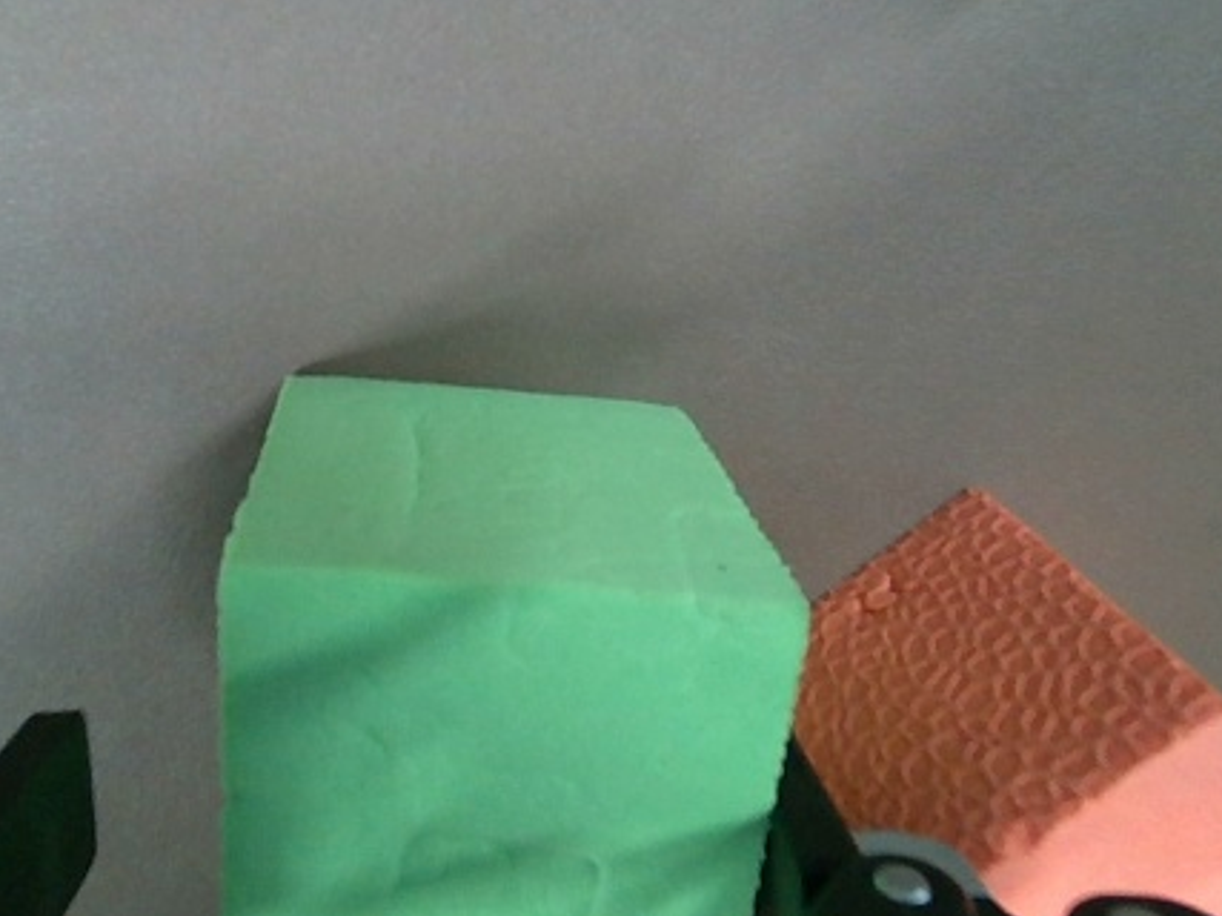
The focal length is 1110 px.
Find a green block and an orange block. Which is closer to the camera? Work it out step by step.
Green block: at (516, 619), depth ≈ 10.7 cm
Orange block: at (994, 711), depth ≈ 14.1 cm
Compare the depths: 10.7 < 14.1
Closer to the camera: green block
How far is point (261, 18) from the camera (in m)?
0.150
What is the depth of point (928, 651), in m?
0.155
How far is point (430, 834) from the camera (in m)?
0.113
